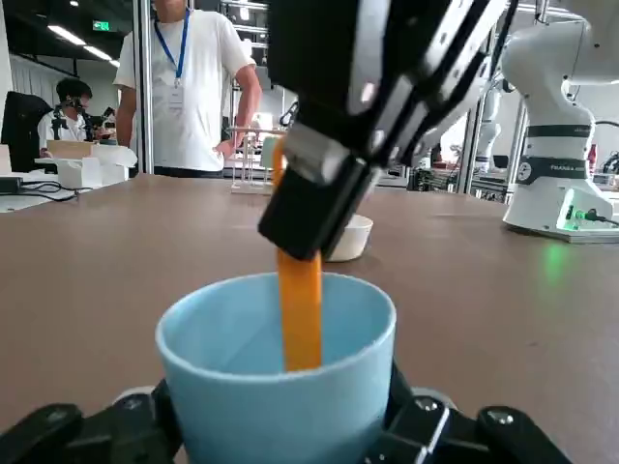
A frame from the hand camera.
Question: What about the blue cup, within 10 centimeters of the jaw tips?
Options: No | Yes
Answer: Yes

Question: I'm trying to aim at the orange brush — tell me the sideways and up/down shift.
Options: right by 0 centimeters; down by 3 centimeters | right by 0 centimeters; up by 3 centimeters
Answer: right by 0 centimeters; up by 3 centimeters

Question: Please report the distance between the lens and the orange brush.
Options: 22 centimeters | 13 centimeters
Answer: 13 centimeters

